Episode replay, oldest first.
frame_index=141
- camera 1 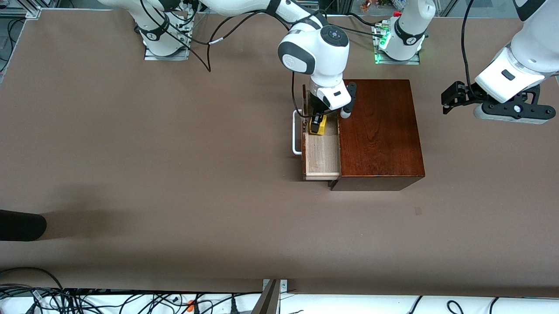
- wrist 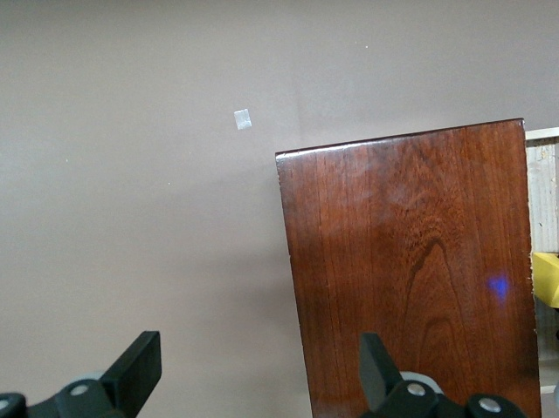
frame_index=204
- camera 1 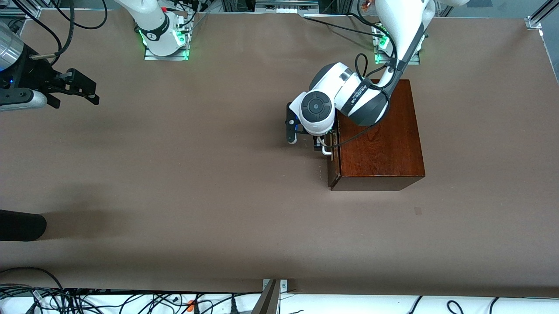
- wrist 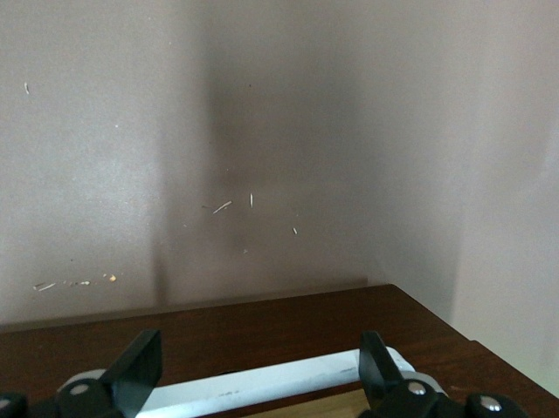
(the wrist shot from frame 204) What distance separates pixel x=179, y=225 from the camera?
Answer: 26.6 cm
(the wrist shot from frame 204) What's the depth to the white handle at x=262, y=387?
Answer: 15.7 cm
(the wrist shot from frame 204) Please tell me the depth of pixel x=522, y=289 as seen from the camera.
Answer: 38.3 cm
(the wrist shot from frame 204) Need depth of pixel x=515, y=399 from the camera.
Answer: 18.8 cm
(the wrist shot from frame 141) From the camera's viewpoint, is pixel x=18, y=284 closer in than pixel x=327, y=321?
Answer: no
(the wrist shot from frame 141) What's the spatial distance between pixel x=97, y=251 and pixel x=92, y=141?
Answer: 19.3 cm
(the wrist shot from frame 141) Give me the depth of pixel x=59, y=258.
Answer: 60.2 cm
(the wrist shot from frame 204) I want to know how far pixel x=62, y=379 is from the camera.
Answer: 20.4 cm
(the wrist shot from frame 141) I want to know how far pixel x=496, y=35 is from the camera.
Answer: 52.1 cm
